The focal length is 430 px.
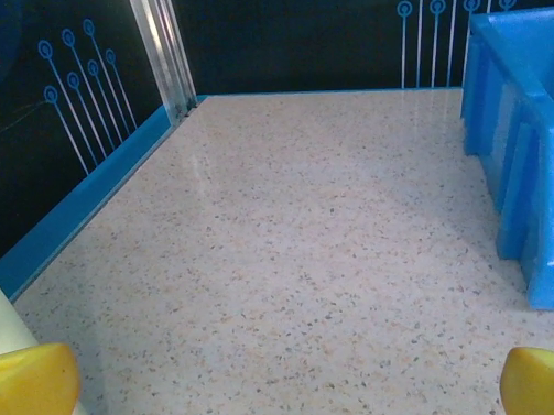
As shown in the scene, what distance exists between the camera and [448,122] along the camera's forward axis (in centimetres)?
44.4

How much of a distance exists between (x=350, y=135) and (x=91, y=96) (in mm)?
298

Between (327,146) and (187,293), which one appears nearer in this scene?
(187,293)

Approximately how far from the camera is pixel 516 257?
0.274 m

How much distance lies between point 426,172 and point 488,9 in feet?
0.804

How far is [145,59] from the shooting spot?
582 millimetres

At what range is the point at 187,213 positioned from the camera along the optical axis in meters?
0.384

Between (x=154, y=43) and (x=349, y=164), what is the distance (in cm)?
33.3

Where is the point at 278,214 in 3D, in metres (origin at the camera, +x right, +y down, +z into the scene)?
(0.001, 0.006, 0.364)

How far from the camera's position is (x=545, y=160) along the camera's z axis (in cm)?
20.2

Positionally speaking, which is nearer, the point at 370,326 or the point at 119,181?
the point at 370,326

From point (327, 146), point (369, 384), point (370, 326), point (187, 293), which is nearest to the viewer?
point (369, 384)

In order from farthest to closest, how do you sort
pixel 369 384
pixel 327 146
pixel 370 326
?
pixel 327 146 > pixel 370 326 > pixel 369 384

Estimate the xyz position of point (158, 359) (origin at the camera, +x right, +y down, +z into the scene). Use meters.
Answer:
(-0.073, 0.094, 0.263)

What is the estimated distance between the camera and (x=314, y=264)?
1.011ft

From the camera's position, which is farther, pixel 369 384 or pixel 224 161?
pixel 224 161

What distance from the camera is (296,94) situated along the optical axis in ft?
1.852

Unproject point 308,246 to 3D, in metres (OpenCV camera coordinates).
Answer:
(0.024, 0.029, 0.325)

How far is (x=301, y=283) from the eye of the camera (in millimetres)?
295

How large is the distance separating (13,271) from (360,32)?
1.519 feet

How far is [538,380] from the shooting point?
0.259ft

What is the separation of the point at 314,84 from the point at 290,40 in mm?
66

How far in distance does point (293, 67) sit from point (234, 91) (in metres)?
0.098
